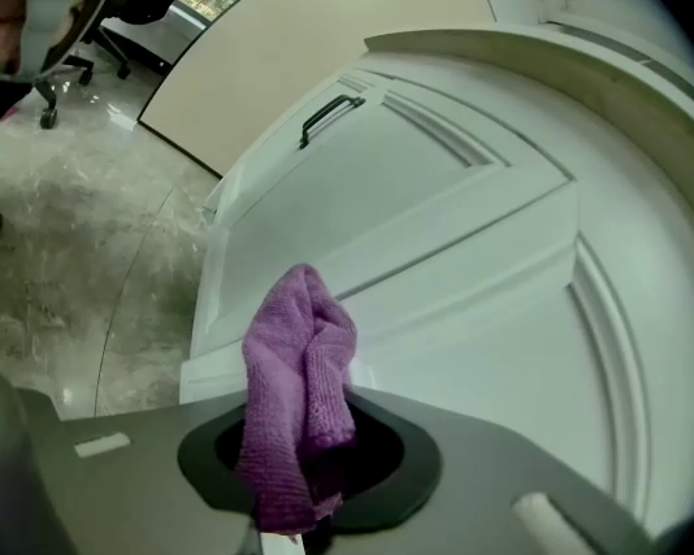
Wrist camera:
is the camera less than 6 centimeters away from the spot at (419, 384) no
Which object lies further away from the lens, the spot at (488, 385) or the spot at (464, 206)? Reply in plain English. Given the spot at (488, 385) and the spot at (464, 206), the farther one from the lens is the spot at (464, 206).
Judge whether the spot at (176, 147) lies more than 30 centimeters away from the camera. yes
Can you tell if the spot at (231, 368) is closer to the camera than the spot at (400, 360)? no
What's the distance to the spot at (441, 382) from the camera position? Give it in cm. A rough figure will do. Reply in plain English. The spot at (441, 382) has a depth from the camera of 10 centimeters.
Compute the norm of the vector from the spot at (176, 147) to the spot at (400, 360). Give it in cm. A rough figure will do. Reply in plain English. The actual distance between the spot at (176, 147) and the spot at (400, 360) is close to 105 centimeters.
